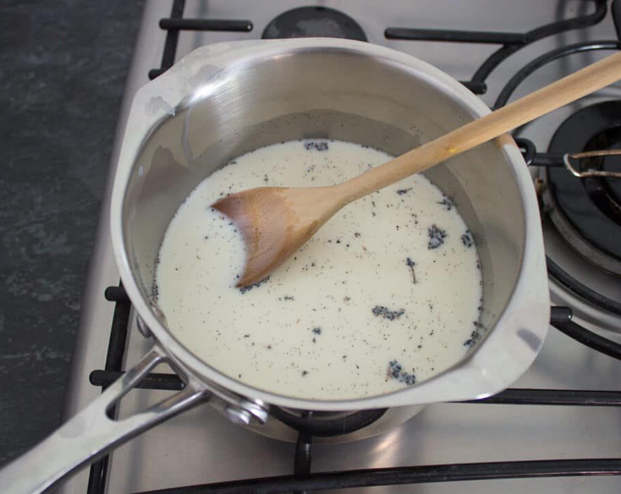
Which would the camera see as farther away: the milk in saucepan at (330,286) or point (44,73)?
Point (44,73).
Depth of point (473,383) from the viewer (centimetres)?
~33.8 centimetres.
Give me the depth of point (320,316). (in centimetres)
~43.2 centimetres.
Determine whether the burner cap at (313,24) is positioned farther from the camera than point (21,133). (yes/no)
No.
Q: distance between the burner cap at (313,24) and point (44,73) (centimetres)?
~22.0 centimetres.
